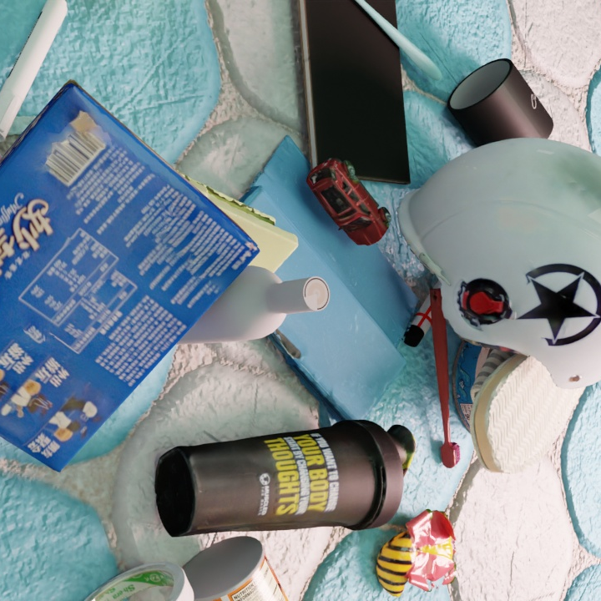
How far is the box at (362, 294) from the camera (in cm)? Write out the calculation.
Opposite edges: (245, 195), (393, 381)
Real size across the view ≈ 21.9 cm
Size in pixels = √((393 − 245)² + (381 − 195)²) = 238 px
Focal length ≈ 770 px
Depth = focal length × real size / size in pixels = 770 × 21.9 / 238 = 70.9 cm
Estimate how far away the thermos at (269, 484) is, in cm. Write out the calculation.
Opposite edges: (154, 481), (405, 471)
Real size across the view ≈ 21.0 cm
Size in pixels = √((405 − 154)² + (481 − 471)²) = 251 px
Depth = focal length × real size / size in pixels = 770 × 21.0 / 251 = 64.4 cm
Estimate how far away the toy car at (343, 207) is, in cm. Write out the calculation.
Opposite edges: (317, 164), (380, 240)
Real size across the view ≈ 9.0 cm
Size in pixels = √((380 − 317)² + (240 − 164)²) = 99 px
Depth = focal length × real size / size in pixels = 770 × 9.0 / 99 = 70.0 cm
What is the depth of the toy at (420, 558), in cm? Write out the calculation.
Opposite edges: (425, 509), (425, 591)
Real size across the view ≈ 7.9 cm
Size in pixels = 591 − 509 = 82 px
Depth = focal length × real size / size in pixels = 770 × 7.9 / 82 = 74.2 cm
